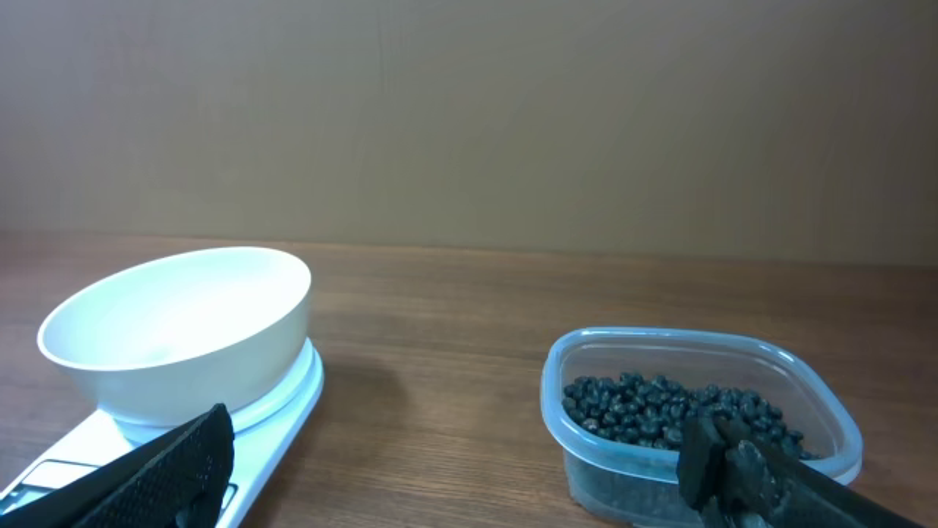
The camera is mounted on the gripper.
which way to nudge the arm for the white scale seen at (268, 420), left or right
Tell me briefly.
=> I'd say left.
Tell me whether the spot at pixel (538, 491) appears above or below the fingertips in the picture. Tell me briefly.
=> The spot at pixel (538, 491) appears below the fingertips in the picture.
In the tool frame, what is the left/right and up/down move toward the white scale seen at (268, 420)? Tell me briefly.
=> It's 137 millimeters to the left and 165 millimeters down.
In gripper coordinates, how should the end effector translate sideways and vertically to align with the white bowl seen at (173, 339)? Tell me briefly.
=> Go 237 millimeters to the left and 144 millimeters down.
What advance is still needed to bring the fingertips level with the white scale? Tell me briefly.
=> 181 millimeters in the pointing direction.
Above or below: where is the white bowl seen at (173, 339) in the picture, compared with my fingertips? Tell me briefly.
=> In the picture, the white bowl seen at (173, 339) is above the fingertips.
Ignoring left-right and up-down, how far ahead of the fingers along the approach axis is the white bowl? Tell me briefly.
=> Something like 249 millimeters.
